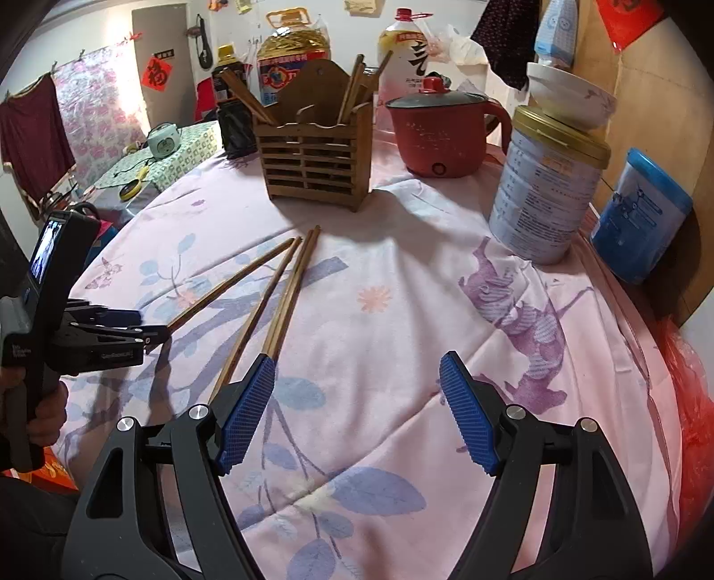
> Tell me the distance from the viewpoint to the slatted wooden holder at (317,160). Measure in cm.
32 centimeters
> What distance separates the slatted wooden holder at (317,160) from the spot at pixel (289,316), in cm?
20 centimeters
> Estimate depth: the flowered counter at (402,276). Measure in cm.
27 centimeters
